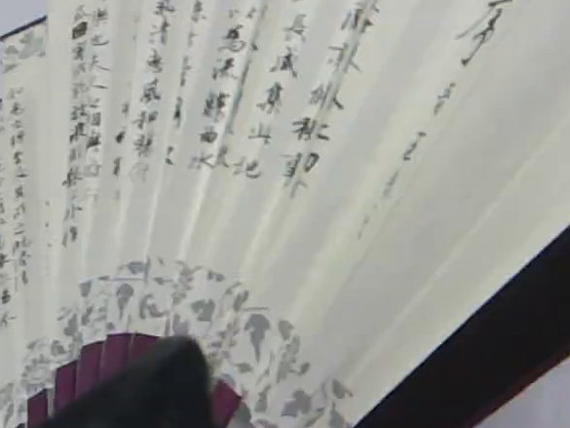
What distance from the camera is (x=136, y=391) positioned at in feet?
0.332

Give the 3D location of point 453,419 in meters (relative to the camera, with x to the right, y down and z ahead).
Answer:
(0.046, 0.056, 0.240)

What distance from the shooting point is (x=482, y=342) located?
228mm

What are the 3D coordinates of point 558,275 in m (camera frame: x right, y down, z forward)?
(0.066, 0.015, 0.207)

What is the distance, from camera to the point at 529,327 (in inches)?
8.50

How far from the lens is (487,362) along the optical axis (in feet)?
0.748

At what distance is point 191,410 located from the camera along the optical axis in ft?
0.374

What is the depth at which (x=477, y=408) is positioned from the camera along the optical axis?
0.765ft

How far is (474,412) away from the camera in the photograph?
0.235 meters

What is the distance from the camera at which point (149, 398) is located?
10.1cm

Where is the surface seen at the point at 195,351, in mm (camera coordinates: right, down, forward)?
(-11, 17, 117)

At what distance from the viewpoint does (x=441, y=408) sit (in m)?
0.242
